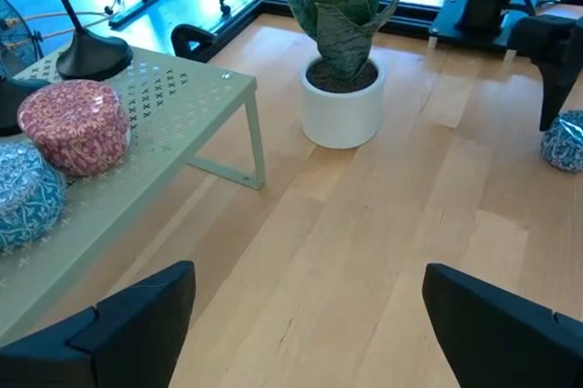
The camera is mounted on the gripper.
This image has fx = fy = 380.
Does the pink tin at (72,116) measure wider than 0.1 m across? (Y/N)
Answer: N.
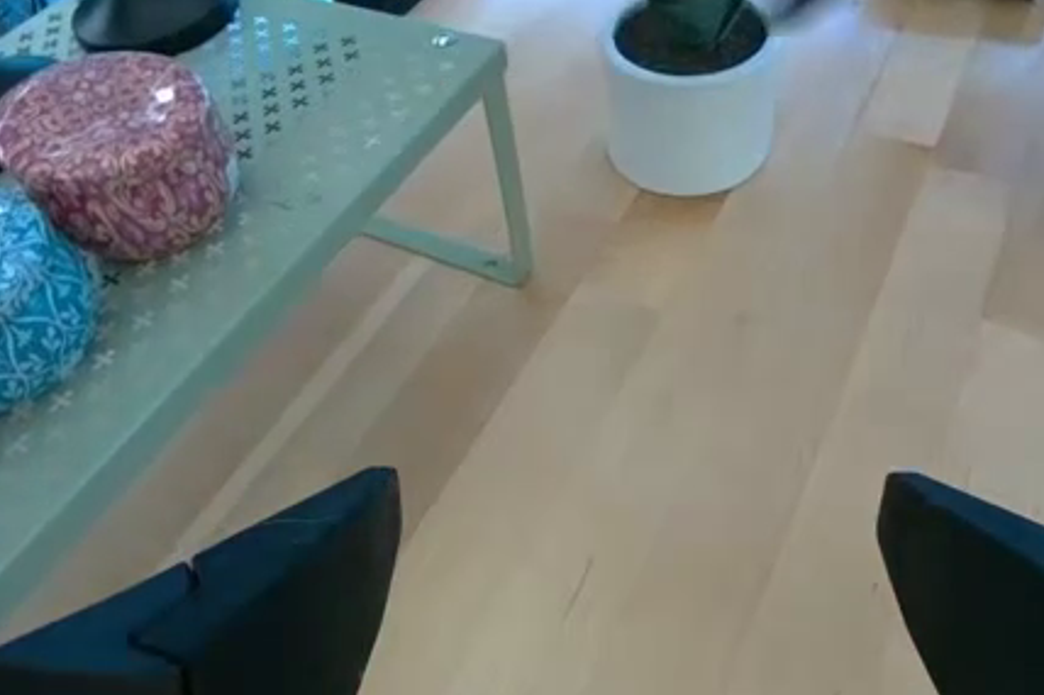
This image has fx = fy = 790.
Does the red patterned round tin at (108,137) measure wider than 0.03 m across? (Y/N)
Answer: Y.
